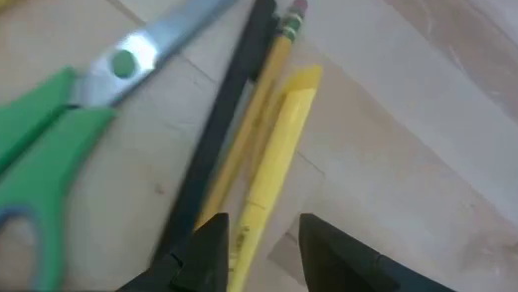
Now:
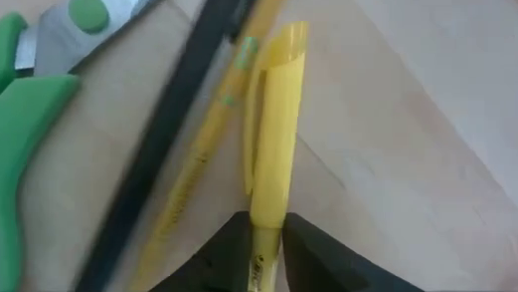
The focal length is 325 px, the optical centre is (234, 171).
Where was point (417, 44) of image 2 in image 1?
[365, 71]
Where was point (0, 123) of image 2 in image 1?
[57, 143]
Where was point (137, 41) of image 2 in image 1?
[158, 81]
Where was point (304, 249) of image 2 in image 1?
on the gripper
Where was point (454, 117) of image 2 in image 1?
[405, 122]
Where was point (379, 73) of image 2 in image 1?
[341, 93]
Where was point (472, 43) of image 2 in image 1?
[406, 68]
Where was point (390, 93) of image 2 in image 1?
[352, 107]
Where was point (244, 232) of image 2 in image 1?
on the gripper
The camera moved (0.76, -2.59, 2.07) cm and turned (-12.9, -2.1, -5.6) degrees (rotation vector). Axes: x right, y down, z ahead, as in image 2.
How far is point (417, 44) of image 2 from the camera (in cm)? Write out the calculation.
Same point in image 1: (365, 71)
Lens distortion: small
Corrected for the turn = (365, 71) rotated by (12.9, 2.1, 5.6) degrees = (407, -3)
Shift in y = -3 - 44 = -47 px
Pixels from centre = -3 - 171 = -174 px
Depth = (focal length · move down - pixels from centre · move ahead) / shift = (325 · (-2.59) - (-174) · 2.07) / (-47) = (-841.75 - (-360.18)) / (-47) = -481.57 / (-47) = 10.2 cm
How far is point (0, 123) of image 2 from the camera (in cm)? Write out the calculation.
Same point in image 1: (57, 143)
Lens distortion: small
Corrected for the turn = (57, 143) rotated by (12.9, 2.1, 5.6) degrees = (71, 50)
Shift in y = 50 - 123 = -73 px
Pixels from centre = 50 - 171 = -121 px
Depth = (focal length · move down - pixels from centre · move ahead) / shift = (325 · (-2.59) - (-121) · 2.07) / (-73) = (-841.75 - (-250.47)) / (-73) = -591.28 / (-73) = 8.1 cm
